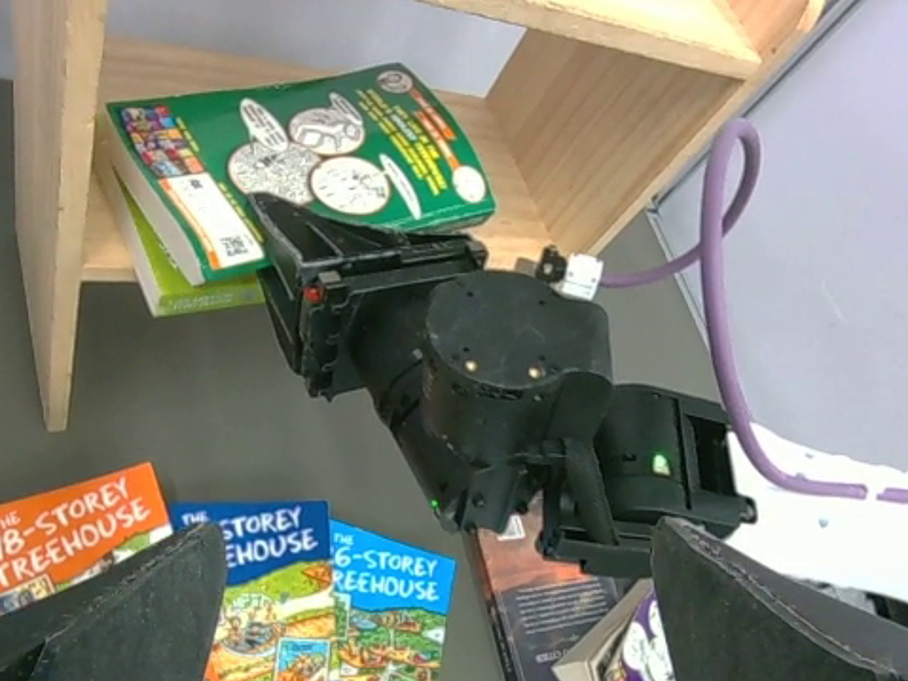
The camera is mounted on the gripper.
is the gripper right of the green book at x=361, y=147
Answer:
yes
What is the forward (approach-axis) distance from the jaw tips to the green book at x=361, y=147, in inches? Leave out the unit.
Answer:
13.1
